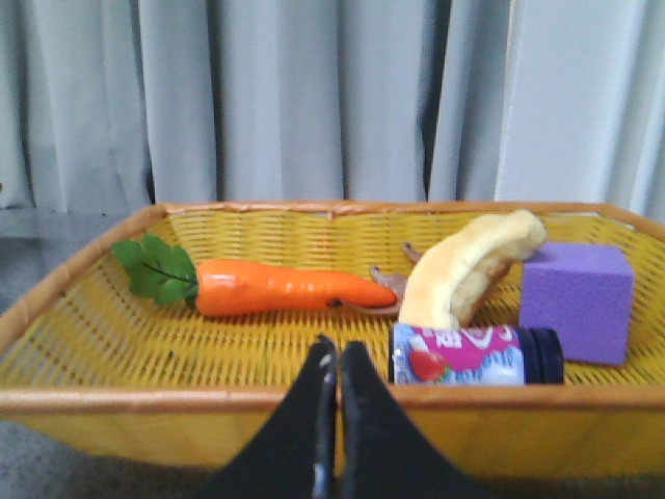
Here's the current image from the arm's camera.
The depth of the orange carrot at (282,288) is thirty-five centimetres.
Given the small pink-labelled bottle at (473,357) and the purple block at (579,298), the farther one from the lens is the purple block.
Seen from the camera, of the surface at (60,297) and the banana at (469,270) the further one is the banana at (469,270).
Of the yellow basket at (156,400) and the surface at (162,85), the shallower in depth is the yellow basket at (156,400).
